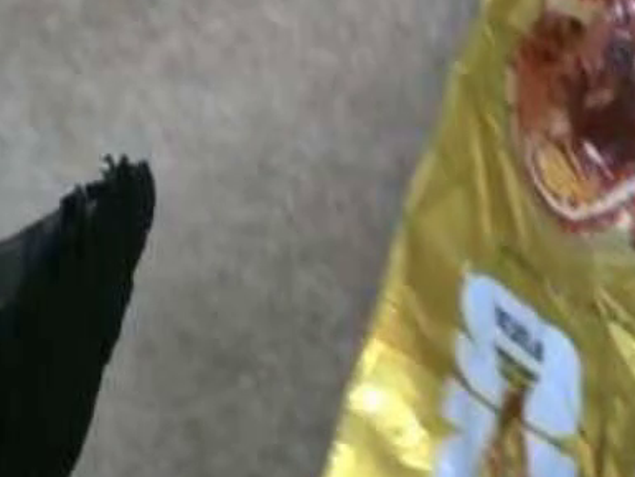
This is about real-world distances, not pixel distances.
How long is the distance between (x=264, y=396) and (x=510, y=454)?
0.152 feet

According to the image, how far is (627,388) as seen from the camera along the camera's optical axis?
0.133 m

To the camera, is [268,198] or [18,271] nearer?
[18,271]

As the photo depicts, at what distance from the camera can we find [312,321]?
0.154 meters

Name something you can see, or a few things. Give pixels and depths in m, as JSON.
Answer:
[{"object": "snack-bar wrapper", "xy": [614, 146], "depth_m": 0.142}]

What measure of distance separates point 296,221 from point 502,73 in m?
0.045

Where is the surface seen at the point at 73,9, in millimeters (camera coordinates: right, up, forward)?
(-51, 37, 176)

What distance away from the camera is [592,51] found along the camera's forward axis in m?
0.146

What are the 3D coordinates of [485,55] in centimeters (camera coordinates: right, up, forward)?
(3.2, 2.6, 15.0)

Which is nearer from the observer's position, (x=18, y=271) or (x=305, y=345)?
(x=18, y=271)

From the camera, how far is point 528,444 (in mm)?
133

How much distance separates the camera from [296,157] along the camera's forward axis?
16.3cm

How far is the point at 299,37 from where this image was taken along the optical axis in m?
0.169

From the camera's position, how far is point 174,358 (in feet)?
0.510

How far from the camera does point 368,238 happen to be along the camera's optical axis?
15.7 cm

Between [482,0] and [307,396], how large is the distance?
0.219 feet

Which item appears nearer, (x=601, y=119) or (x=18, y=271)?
(x=18, y=271)

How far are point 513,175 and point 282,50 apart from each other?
5.4 centimetres
